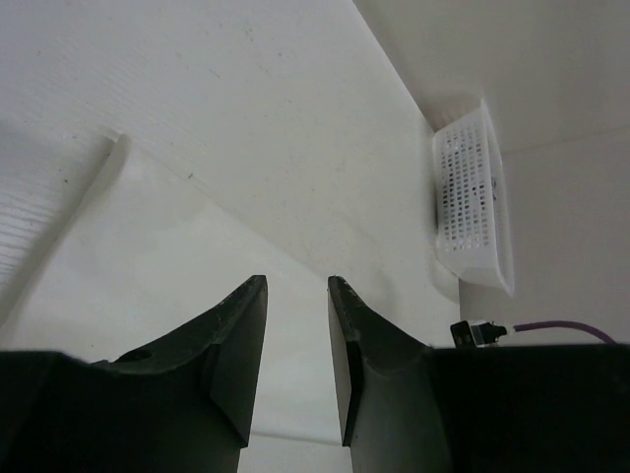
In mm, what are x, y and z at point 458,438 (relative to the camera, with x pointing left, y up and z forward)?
(-13, -17, 32)

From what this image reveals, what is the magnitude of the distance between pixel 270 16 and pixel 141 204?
0.23m

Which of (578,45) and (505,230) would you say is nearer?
(578,45)

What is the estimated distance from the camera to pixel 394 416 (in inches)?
2.08

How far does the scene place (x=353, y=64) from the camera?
1.620 feet

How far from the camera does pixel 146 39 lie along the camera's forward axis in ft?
0.78

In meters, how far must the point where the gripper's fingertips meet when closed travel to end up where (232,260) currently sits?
0.14

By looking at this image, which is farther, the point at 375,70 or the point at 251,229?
the point at 375,70

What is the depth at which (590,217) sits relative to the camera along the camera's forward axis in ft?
2.52

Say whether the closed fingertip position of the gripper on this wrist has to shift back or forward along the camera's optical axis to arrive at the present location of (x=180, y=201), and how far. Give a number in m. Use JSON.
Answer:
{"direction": "forward", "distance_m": 0.095}

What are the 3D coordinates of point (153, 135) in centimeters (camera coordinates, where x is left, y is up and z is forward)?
(9.5, 6.5, 23.4)

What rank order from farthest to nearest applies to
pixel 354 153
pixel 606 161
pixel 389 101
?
pixel 606 161, pixel 389 101, pixel 354 153

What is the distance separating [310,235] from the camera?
36.4 centimetres

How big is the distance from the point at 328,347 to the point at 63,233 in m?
0.25

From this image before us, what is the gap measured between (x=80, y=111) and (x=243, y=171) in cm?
12.1

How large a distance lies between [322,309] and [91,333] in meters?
0.21

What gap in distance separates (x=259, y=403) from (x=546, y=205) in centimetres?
79.8

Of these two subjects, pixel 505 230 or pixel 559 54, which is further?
pixel 505 230

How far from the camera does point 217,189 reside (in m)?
0.27

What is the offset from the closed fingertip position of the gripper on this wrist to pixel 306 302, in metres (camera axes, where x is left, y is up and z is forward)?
(-0.004, -0.037, 0.196)

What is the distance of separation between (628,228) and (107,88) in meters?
0.89

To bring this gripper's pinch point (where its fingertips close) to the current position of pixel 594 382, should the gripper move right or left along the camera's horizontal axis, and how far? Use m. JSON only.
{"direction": "right", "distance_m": 0.029}

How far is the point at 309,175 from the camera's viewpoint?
37.4 centimetres

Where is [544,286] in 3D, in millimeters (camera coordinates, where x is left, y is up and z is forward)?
(-488, -91, 782)

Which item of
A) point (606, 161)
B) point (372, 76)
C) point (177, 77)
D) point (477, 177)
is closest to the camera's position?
point (177, 77)

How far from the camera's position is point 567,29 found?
56.6 cm

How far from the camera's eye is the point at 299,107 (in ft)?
1.23
